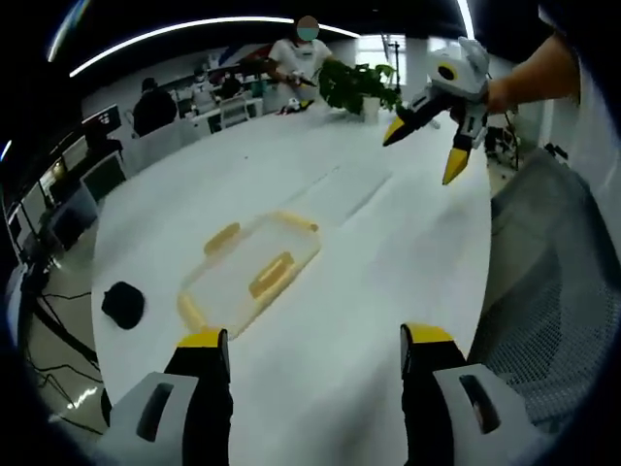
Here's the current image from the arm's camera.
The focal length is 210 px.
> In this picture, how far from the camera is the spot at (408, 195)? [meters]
approximately 0.335 meters
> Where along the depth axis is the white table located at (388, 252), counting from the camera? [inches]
approximately 9.7 inches
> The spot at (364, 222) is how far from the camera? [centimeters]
approximately 28.9 centimeters
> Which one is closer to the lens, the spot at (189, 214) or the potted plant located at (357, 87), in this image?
the spot at (189, 214)
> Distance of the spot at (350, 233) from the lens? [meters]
approximately 0.275 meters
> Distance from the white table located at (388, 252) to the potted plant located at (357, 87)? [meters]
approximately 0.725 meters
